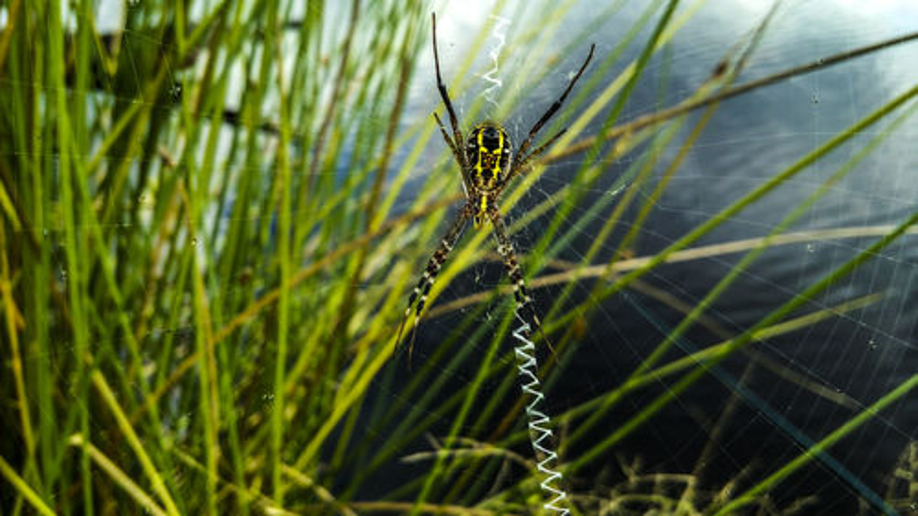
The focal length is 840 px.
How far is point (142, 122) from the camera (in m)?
0.145
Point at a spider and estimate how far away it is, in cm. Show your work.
Position in the image: (483, 190)
Edge pixels: (410, 355), (590, 46)
Apparent size = sqrt((590 - 410)^2 + (355 - 46)^2) = 358 px
Actual size ≈ 6.5 cm
Distance from the camera = focal length * actual size / apparent size = 840 * 6.5 / 358 = 15.3 cm
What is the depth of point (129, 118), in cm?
14.4
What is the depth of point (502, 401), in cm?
18.6
